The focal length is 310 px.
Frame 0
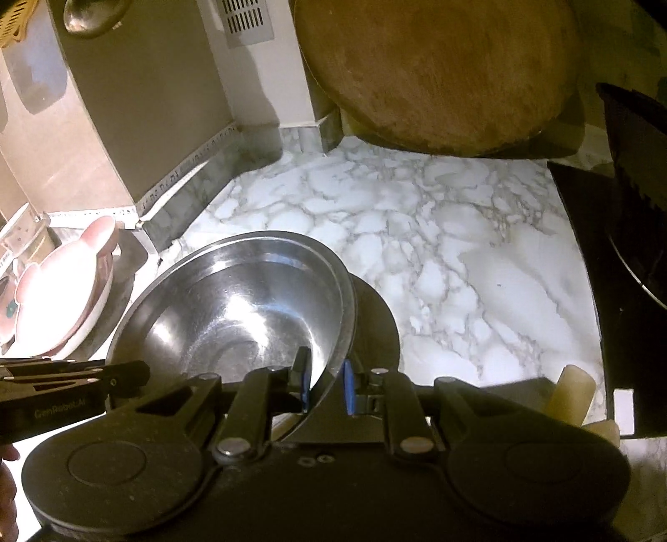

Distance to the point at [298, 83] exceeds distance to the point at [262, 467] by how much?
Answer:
13.1 inches.
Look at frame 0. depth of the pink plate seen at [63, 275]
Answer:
12.1 inches.
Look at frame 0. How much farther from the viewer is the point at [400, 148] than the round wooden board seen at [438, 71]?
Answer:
5.2 inches.
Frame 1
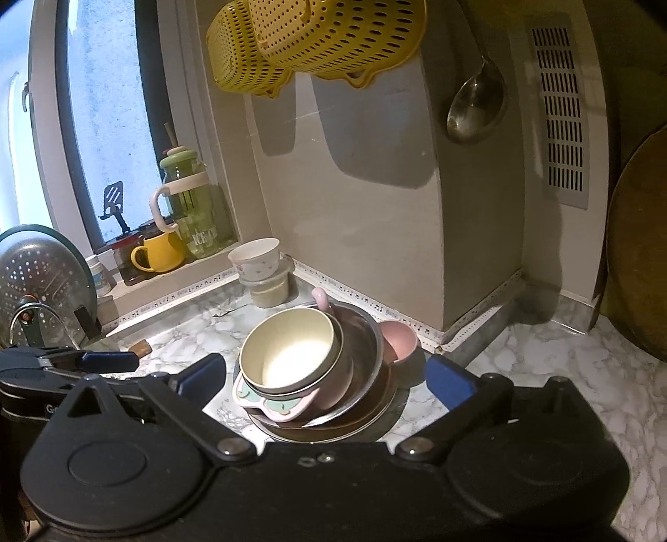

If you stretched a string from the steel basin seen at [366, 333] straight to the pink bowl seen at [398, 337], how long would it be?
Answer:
2.1 inches.
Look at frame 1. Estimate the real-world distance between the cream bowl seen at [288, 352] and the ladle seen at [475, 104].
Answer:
13.2 inches.
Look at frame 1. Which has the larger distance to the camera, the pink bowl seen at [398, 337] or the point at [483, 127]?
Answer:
The pink bowl seen at [398, 337].
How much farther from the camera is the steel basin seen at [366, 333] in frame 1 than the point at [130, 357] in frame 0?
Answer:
7.2 inches.
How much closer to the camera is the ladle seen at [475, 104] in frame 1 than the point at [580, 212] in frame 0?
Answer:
2.2 inches.
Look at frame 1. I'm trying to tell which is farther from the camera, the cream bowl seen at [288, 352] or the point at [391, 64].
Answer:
The cream bowl seen at [288, 352].
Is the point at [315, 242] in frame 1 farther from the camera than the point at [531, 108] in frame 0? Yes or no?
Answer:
Yes.
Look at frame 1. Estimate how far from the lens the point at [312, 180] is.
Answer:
18.9 inches.
